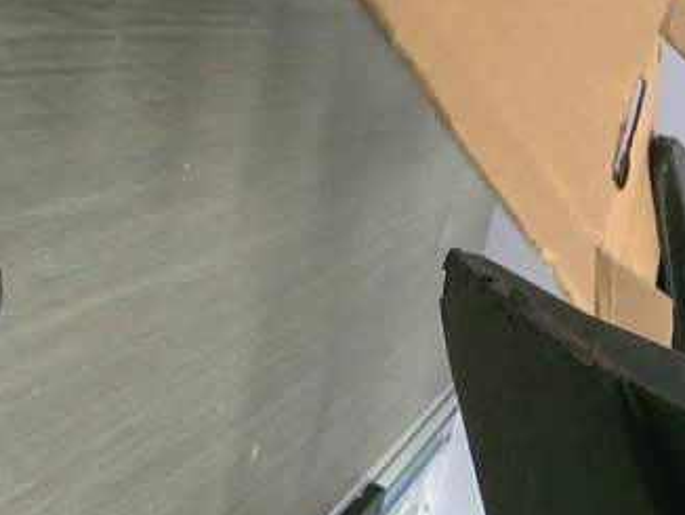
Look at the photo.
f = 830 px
Input: camera to point (164, 291) longer than camera to point (15, 234)?
[1] No
[2] Yes
Output: 2
Input: So how far away from us is point (503, 146) in this picture?
[1] 8.5 cm
[2] 17.0 cm
Output: 2
Input: Along the viewing direction, how far away is point (320, 356)?
[1] 39.2 cm
[2] 20.9 cm
Output: 1
